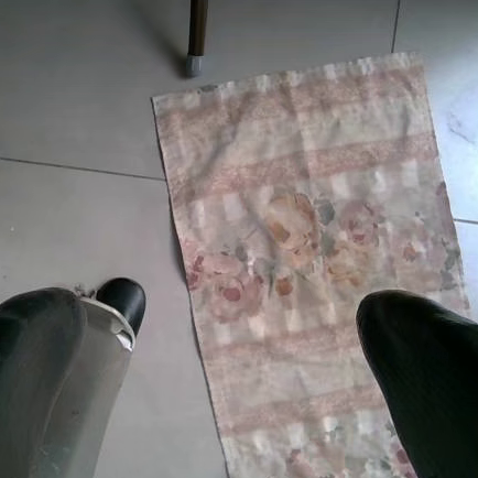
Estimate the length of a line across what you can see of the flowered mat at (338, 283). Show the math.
Actual size ~ 40.2 cm
Edge pixels: (191, 313), (460, 259)
Size in pixels = sqrt((460 - 191)**2 + (313 - 259)**2) = 274 px
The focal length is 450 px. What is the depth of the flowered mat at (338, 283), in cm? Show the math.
Distance = focal length * actual size / size in pixels = 450 * 40.2 / 274 = 66.0 cm
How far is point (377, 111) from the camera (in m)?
0.639
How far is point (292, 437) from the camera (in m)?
0.642
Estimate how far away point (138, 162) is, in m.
0.627
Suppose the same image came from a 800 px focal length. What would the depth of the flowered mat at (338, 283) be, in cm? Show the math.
Distance = focal length * actual size / size in pixels = 800 * 40.2 / 274 = 117.4 cm
